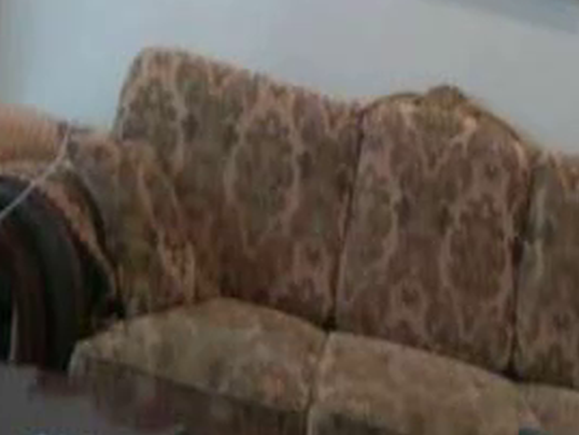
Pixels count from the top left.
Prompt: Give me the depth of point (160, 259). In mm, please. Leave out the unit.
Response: 1729

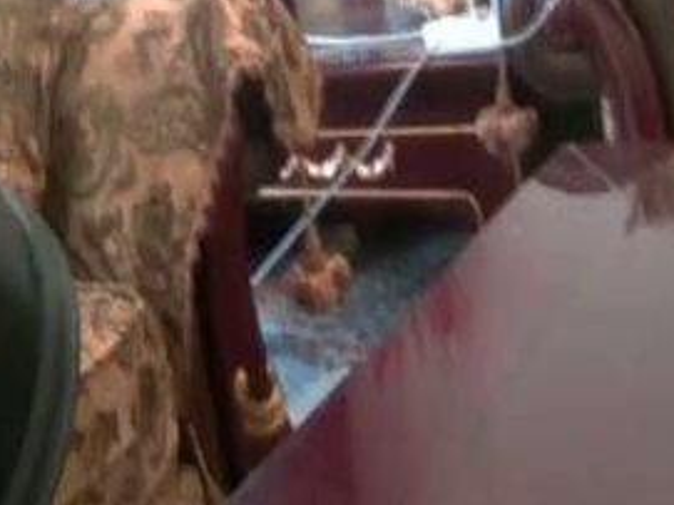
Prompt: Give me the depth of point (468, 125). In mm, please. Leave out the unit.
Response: 1331

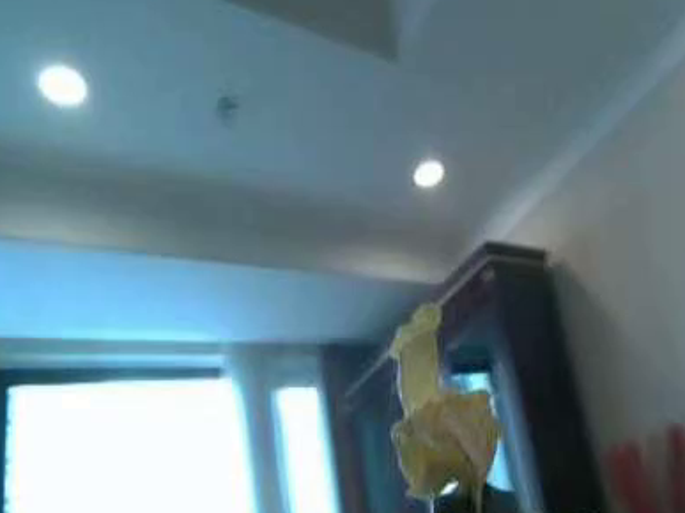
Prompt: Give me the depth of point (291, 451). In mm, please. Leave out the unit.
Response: 3886

